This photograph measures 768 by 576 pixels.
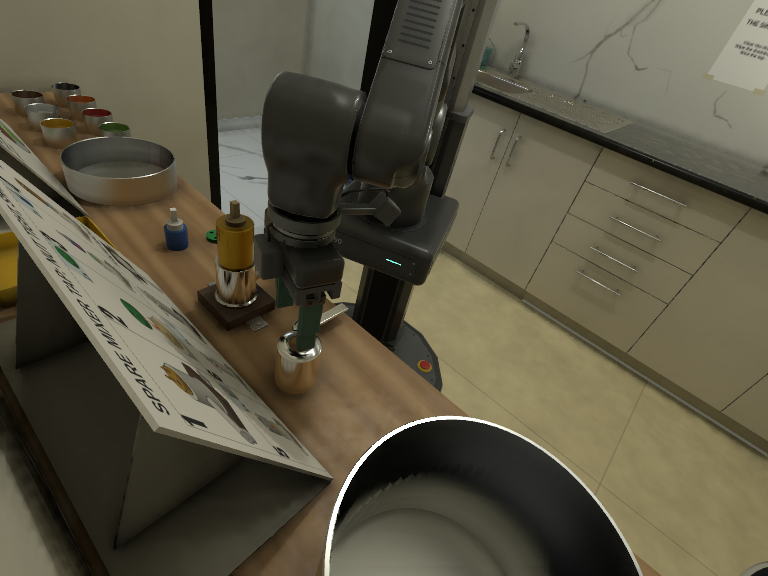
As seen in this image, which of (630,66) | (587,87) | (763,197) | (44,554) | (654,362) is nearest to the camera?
(44,554)

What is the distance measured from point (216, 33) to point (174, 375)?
306.4cm

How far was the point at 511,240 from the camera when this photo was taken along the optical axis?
6.556 feet

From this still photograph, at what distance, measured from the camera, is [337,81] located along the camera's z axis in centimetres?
309.5

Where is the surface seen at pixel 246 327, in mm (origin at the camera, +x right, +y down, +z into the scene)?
(-197, 57, 586)

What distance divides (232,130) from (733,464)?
11.377 feet

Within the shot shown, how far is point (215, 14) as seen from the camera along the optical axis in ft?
8.439

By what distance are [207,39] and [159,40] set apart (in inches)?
7.02

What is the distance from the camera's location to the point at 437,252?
84.7 centimetres

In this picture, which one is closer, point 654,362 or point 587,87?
point 654,362

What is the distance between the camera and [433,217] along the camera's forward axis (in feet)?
2.982

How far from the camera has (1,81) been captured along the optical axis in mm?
1015

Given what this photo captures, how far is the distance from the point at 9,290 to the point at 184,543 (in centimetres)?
39.7

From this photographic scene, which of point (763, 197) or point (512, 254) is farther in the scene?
point (512, 254)

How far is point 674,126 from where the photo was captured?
187.0 cm

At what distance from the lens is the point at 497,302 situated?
209.4cm

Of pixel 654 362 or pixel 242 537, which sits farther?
pixel 654 362

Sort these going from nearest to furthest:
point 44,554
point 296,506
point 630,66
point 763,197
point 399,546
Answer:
point 44,554
point 399,546
point 296,506
point 763,197
point 630,66

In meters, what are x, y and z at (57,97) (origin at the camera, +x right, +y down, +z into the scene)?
(-0.796, -0.464, 0.995)

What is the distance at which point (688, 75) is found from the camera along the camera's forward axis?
1776 mm

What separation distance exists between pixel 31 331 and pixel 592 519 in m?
0.571

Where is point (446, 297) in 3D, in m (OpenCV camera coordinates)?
(0.312, 0.047, 2.037)

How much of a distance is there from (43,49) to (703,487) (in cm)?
246.2
